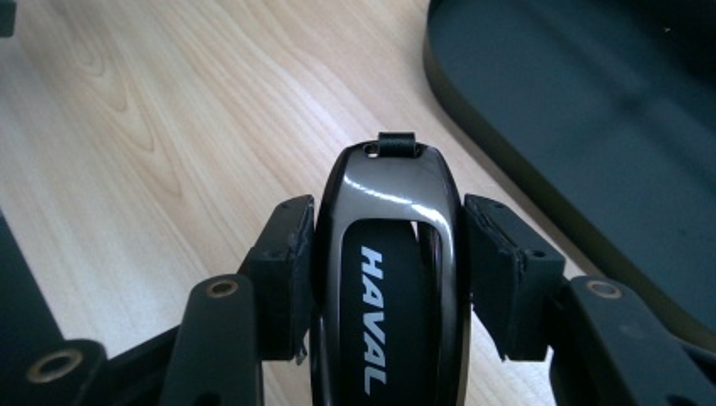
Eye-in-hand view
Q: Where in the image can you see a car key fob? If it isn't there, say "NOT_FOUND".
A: x=389, y=254
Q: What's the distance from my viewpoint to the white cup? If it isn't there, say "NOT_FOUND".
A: NOT_FOUND
